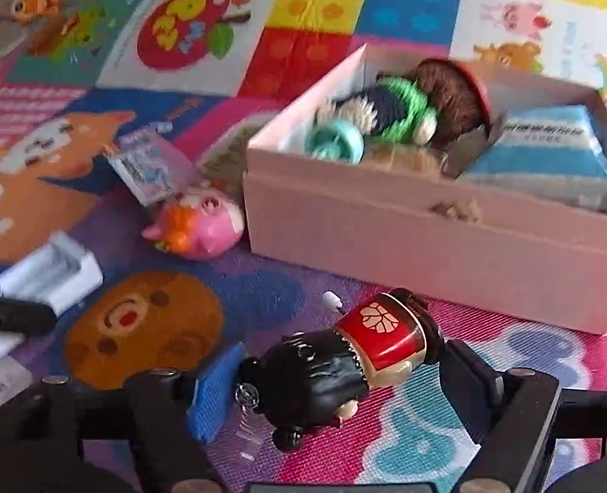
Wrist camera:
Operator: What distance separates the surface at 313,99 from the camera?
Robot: 0.294 m.
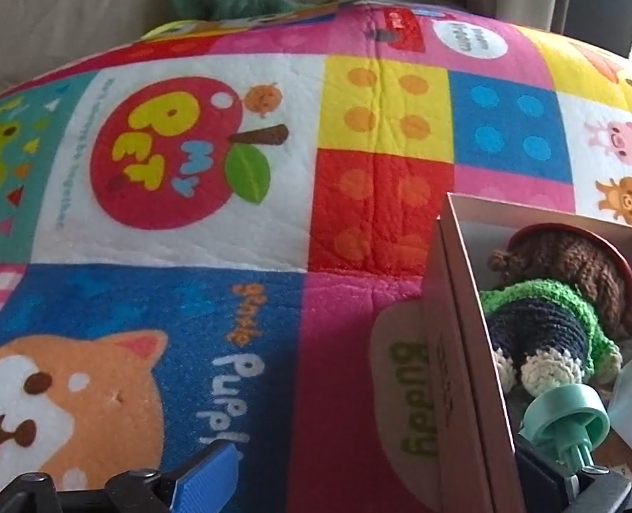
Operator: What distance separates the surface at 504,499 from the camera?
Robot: 0.110 m.
